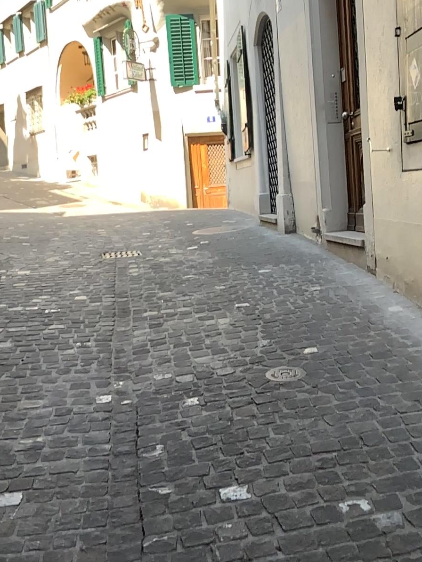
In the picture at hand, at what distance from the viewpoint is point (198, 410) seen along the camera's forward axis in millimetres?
3282

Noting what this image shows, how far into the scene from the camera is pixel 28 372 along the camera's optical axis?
3917 mm

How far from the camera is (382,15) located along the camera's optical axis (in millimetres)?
4703

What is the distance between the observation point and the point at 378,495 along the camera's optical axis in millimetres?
2434

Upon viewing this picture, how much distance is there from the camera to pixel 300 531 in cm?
231

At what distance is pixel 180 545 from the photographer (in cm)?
231

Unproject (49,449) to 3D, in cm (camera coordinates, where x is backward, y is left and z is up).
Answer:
(-302, 63, -66)

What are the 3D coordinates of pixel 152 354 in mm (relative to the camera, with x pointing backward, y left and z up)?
(-4061, 310, -391)

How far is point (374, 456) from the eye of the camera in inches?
106

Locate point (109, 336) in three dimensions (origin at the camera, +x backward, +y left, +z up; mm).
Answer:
(-4415, 582, -322)

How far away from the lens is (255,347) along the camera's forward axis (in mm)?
4007

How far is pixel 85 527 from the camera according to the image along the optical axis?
8.05 feet
